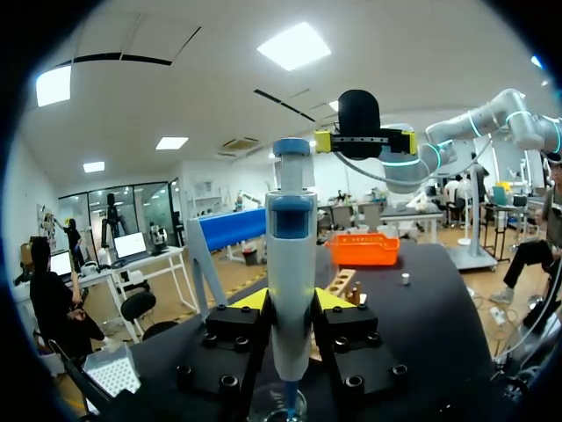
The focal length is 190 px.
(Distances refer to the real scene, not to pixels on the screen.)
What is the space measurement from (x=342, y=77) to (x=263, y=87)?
1.082 metres

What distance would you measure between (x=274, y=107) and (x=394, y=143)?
3.077 meters

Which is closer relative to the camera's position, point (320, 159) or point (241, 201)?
point (241, 201)

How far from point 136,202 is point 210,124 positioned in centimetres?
359.4

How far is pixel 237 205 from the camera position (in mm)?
3149

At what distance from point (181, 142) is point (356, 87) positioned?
3416 millimetres

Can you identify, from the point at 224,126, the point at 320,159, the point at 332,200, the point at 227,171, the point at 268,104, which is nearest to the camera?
the point at 268,104

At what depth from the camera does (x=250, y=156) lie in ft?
16.320

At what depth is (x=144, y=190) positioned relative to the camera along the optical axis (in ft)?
14.280

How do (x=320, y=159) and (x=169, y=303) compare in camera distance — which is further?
(x=320, y=159)

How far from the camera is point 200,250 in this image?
1.053 feet

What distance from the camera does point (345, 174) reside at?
537.9 centimetres

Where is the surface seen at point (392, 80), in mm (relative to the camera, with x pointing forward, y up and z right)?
(1858, 2057, 1504)

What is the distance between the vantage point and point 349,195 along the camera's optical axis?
473.8 centimetres

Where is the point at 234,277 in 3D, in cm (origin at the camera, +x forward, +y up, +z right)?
(273.9, -89.7, -87.5)

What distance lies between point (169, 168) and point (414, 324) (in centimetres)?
603.5

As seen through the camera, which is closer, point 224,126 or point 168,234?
point 224,126

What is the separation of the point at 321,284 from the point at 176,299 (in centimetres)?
235.9

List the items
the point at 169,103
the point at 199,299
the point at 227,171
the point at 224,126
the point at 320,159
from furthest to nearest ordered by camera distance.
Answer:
1. the point at 320,159
2. the point at 227,171
3. the point at 224,126
4. the point at 169,103
5. the point at 199,299

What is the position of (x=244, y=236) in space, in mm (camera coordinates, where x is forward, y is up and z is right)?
(419, -37, -104)

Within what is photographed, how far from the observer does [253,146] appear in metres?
4.506

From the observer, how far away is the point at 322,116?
329.1 cm

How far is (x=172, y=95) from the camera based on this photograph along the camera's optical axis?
63.68 inches
